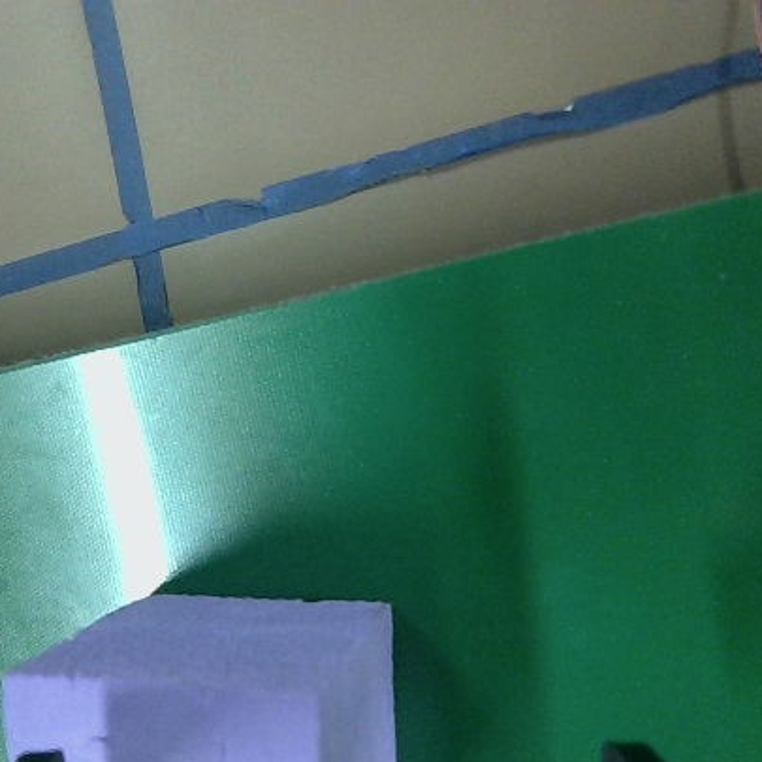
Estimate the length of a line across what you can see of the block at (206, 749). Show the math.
True size ≈ 7.9 cm
Endpoints: (8, 749), (394, 749)
Apparent size = 394 − 8 = 386 px
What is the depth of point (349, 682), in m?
0.16
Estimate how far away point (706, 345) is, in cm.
16.6
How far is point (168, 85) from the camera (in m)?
0.27
